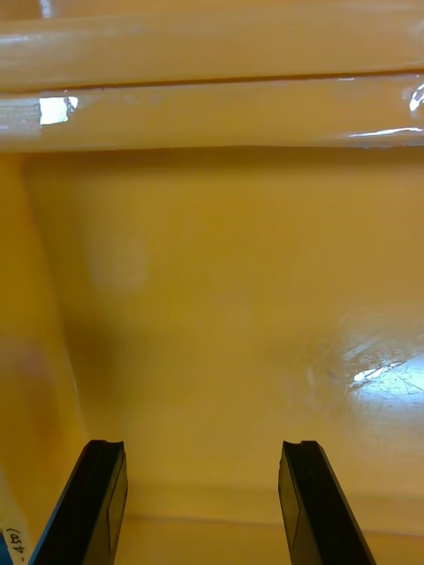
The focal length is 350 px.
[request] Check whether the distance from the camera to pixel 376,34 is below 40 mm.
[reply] No
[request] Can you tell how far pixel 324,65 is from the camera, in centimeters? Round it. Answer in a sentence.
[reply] Relative to the camera, pixel 324,65 sits at a depth of 8 cm.
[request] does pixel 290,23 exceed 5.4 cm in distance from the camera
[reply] Yes
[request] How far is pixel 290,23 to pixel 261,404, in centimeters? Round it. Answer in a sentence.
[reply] Measured point to point, pixel 290,23 and pixel 261,404 are 19 cm apart.
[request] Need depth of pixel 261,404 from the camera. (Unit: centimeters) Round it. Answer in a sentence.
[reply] Measured from the camera, pixel 261,404 is 21 cm away.
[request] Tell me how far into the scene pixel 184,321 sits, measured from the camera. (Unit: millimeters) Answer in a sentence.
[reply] Pixel 184,321 sits 193 mm from the camera.
